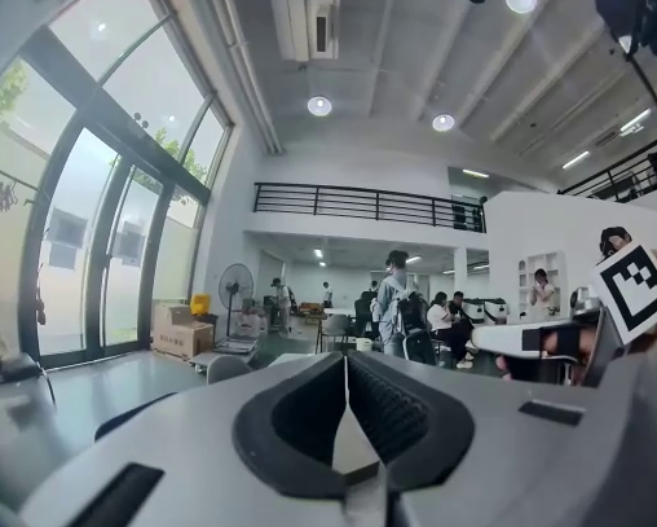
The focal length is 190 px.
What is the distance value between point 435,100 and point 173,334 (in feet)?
22.561

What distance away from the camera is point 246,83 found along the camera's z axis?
2.656 m

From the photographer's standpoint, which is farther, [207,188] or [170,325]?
[207,188]

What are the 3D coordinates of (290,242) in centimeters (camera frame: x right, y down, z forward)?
(-104.4, -55.9, 526.5)

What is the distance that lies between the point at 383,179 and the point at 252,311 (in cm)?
431.1

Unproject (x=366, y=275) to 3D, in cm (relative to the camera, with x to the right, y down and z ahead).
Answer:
(135.7, 42.5, 685.7)

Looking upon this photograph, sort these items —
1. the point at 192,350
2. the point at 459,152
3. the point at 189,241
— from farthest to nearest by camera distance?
the point at 459,152
the point at 189,241
the point at 192,350

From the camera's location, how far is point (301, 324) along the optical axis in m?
6.217

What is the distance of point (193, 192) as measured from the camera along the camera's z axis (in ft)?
9.090

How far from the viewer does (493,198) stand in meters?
3.717

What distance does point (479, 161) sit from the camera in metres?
4.251

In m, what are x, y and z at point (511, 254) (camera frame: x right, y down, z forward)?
(3.793, -0.139, 3.097)

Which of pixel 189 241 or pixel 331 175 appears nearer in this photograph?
pixel 189 241

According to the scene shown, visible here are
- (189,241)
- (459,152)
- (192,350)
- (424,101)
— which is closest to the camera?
(192,350)

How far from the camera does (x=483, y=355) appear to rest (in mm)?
2692

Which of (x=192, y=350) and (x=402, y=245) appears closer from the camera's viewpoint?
(x=192, y=350)

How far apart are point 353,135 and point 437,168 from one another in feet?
7.844

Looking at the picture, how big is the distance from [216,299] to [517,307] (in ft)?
18.683

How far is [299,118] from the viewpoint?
179.02 inches

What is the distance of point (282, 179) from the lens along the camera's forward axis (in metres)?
4.521

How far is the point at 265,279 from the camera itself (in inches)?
227.57

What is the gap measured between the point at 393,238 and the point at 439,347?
2342mm

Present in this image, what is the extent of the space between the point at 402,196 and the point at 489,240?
2448 millimetres
